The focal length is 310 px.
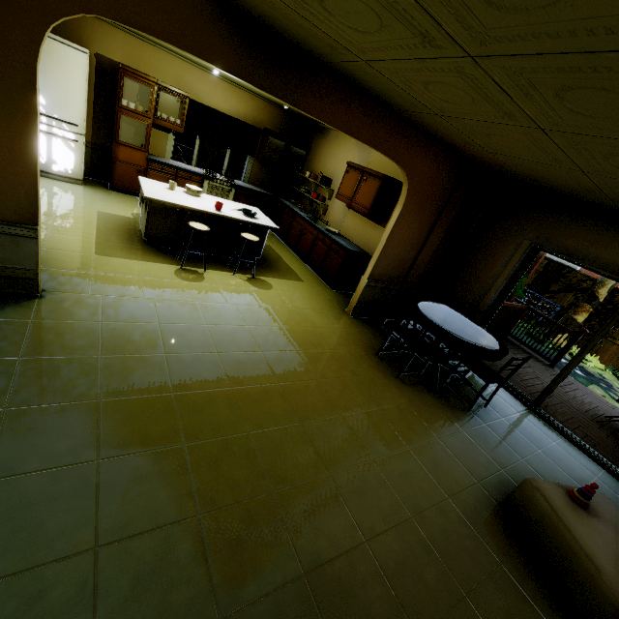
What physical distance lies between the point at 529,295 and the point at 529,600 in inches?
476

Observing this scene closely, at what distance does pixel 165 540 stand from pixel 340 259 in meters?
4.92

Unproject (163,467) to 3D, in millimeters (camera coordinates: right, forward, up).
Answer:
(-950, 2020, -1032)

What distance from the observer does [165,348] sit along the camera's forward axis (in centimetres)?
297

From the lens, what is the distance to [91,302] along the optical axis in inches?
125

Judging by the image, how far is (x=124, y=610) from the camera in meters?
1.41

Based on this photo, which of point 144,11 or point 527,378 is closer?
point 144,11

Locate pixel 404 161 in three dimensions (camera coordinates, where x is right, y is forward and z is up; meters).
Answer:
(1.25, 4.07, 1.95)

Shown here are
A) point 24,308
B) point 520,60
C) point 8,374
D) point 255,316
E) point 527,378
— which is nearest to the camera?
point 520,60

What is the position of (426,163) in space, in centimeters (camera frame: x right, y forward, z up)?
(160, 426, 200)

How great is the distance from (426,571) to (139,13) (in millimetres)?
4404

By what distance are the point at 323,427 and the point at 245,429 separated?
0.73 m

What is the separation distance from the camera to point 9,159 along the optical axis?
7.76ft

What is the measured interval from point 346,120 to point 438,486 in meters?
3.78

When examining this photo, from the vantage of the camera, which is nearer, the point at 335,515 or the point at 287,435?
the point at 335,515

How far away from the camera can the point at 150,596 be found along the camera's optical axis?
1.48m

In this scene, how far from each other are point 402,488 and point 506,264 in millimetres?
4144

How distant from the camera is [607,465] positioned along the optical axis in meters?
3.94

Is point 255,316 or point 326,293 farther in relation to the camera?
point 326,293

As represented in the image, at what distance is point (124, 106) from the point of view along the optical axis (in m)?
5.75

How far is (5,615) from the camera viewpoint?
1.28 m

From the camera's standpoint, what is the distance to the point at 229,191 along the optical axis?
739cm

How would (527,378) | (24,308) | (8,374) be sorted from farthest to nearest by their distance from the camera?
(527,378) → (24,308) → (8,374)
